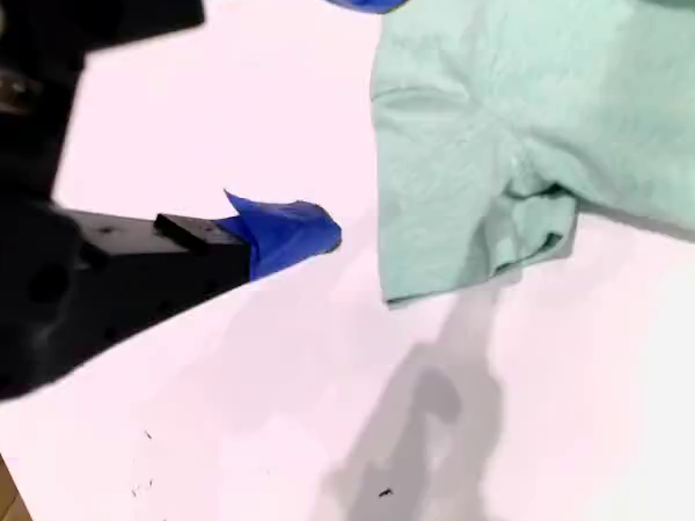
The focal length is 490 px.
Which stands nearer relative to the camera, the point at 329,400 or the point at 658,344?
the point at 658,344

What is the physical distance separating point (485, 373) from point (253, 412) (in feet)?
0.341

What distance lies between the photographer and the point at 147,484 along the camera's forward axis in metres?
0.238

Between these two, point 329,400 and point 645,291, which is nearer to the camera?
point 645,291

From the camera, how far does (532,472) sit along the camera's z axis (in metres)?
0.127

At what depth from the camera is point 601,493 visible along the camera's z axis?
0.379 ft

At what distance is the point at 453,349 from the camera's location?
5.95 inches

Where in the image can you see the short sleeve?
(469,206)

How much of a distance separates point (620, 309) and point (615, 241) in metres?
0.020

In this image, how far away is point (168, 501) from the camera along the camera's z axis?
22.4 centimetres

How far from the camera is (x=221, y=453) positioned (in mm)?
211

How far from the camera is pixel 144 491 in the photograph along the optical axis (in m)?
0.238

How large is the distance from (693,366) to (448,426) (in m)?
0.065

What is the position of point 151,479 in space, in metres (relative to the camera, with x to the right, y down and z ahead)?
(-0.087, 0.107, 0.238)

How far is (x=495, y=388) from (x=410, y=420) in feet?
0.100

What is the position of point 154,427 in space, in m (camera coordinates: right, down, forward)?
(-0.090, 0.086, 0.248)

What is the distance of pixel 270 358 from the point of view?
20.7cm

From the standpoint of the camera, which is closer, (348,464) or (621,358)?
(621,358)
